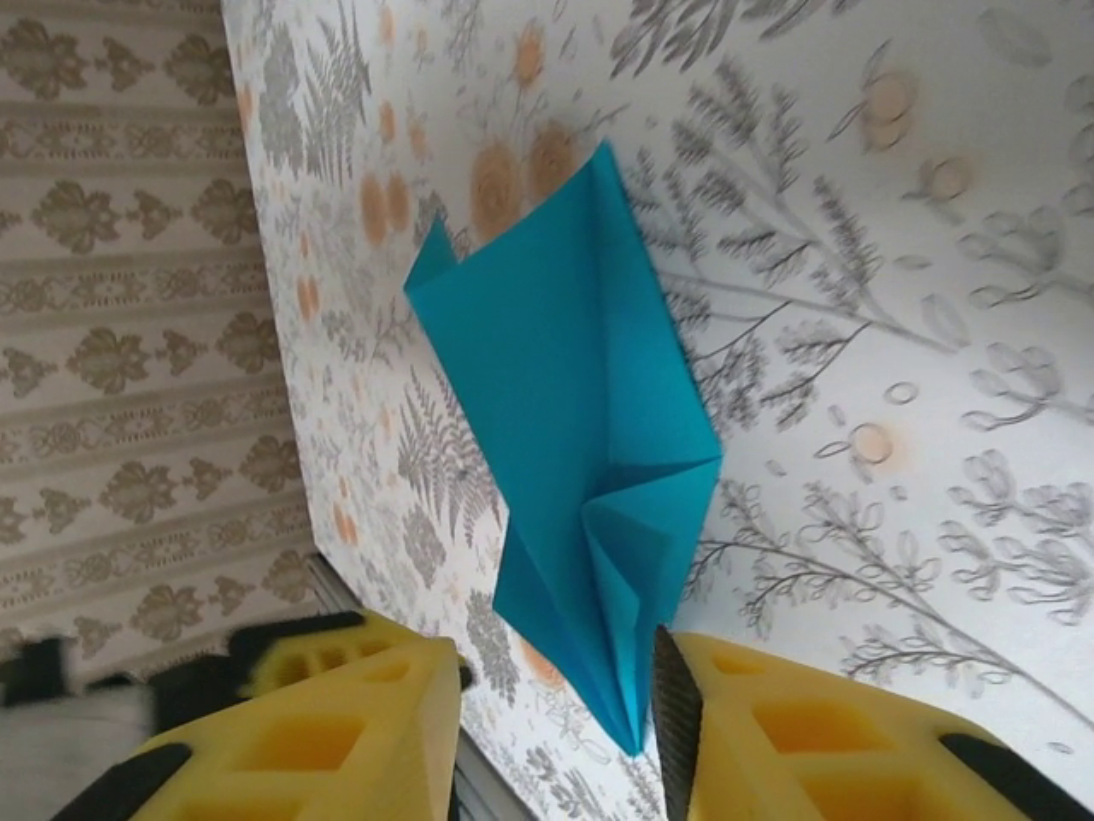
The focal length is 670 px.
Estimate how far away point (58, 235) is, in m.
0.64
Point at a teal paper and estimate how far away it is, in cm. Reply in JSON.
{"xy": [549, 329], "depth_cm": 19.0}
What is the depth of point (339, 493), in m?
0.59
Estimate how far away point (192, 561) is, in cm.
74.1
